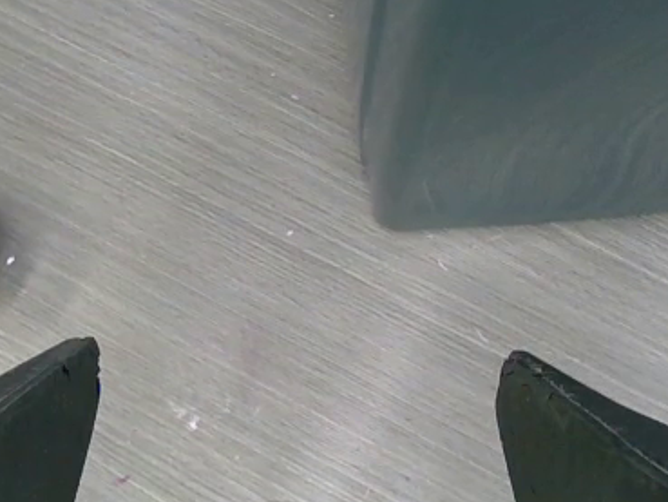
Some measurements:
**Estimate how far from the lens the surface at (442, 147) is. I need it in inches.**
12.2in from the camera.

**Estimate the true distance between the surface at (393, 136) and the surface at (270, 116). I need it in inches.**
Around 6.8in, point to point.

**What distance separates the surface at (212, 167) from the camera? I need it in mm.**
The camera is 451mm from the surface at (212, 167).

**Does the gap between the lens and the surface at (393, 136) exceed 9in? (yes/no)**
yes

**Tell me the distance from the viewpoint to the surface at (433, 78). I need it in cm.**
24.7cm, roughly.

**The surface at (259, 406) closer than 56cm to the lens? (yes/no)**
yes

